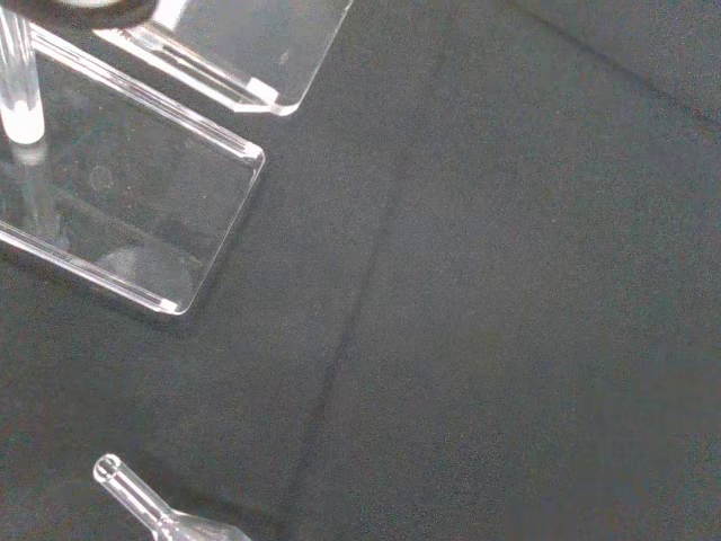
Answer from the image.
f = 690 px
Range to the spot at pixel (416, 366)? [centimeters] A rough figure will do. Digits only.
36
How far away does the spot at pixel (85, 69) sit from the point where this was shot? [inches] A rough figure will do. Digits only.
13
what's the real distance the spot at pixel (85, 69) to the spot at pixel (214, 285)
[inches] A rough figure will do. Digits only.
5
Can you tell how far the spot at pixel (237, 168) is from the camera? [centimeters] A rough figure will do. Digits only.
35
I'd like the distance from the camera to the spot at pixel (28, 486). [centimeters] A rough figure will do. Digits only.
28
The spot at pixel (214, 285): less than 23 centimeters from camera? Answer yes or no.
no
